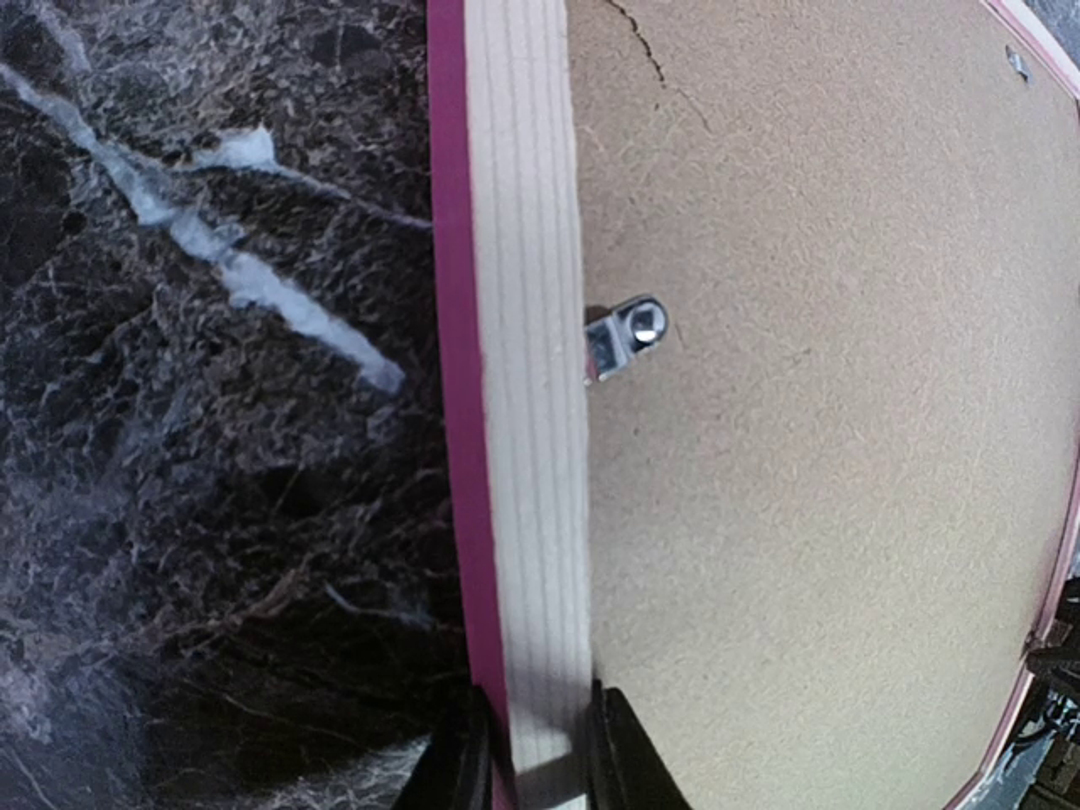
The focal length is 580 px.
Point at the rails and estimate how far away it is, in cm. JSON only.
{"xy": [530, 338], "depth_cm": 7.1}
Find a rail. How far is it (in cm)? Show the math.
Location: (527, 422)
Endpoints: (446, 407), (586, 401)
Apparent span = √((586 − 446)² + (407 − 401)²) = 140 px
Actual span ≈ 1.9 cm
Distance = focal length × actual span ÷ apparent span = 580 × 1.9 ÷ 140 = 7.9 cm
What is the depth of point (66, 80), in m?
0.06
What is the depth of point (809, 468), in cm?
10.6
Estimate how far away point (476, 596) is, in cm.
8.1
